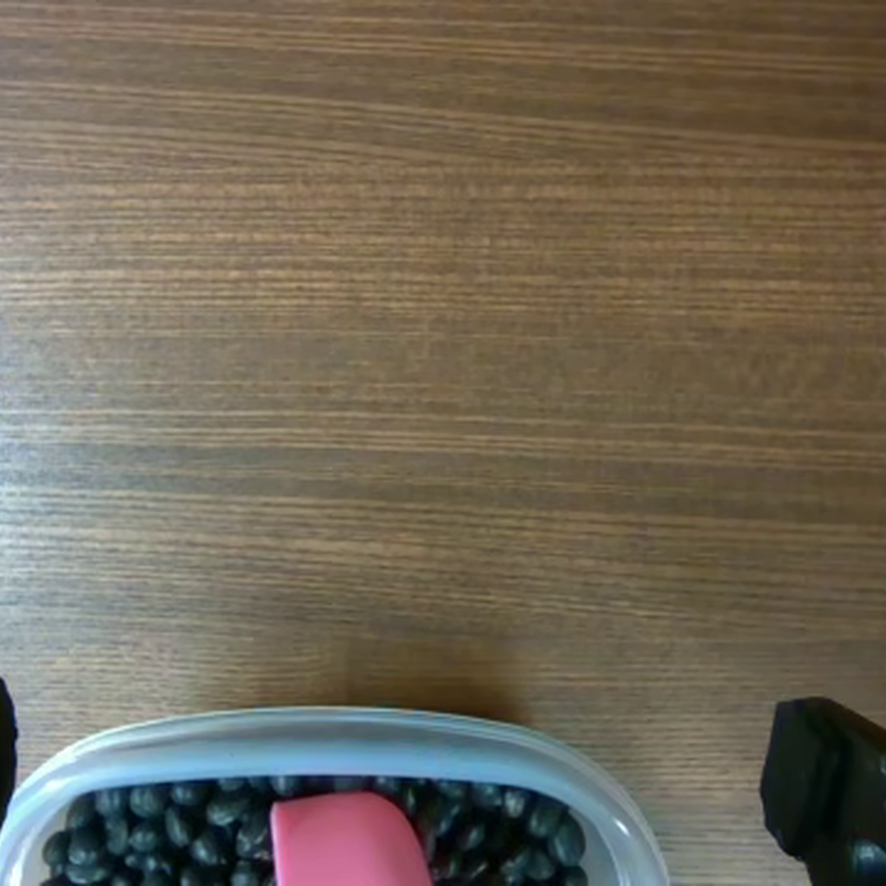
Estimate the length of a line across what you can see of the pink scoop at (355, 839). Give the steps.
True span ≈ 3.6 cm
Edges: (271, 839), (419, 839)
Apparent span = 419 - 271 = 148 px
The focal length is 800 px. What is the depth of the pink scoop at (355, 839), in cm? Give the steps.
Distance = focal length · true span / apparent span = 800 · 3.6 / 148 = 19.5 cm
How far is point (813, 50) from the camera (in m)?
0.24
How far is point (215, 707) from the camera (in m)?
0.25
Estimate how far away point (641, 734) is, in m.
0.25
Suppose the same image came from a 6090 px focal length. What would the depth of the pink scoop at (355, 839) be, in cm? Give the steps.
Distance = focal length · true span / apparent span = 6090 · 3.6 / 148 = 148.1 cm
